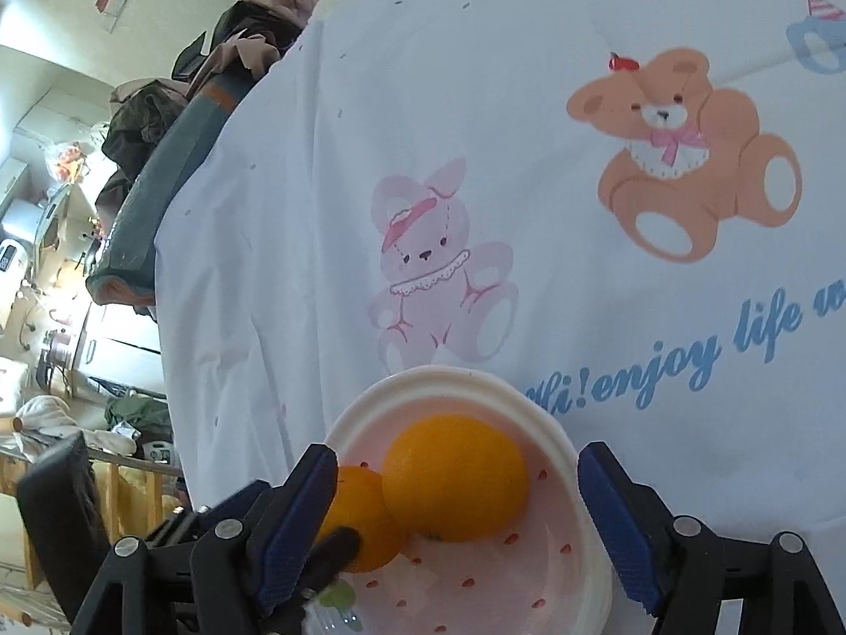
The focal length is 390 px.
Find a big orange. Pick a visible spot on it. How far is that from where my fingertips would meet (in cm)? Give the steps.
Where the fingertips would meet: at (461, 455), depth ≈ 12.9 cm
Big orange: at (457, 481), depth ≈ 14.9 cm
Forward = object depth - fingertip depth = 14.9 - 12.9 = 2.0 cm
Right of the fingertips ≈ -0.1 cm
Down from the fingertips ≈ 1.6 cm
Distance = √(forward² + right² + down²) = √(2.0² + (-0.1)² + 1.6²) = 2.6 cm
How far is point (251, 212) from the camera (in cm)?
40.9
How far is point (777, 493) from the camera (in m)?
0.101
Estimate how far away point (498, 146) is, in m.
0.224
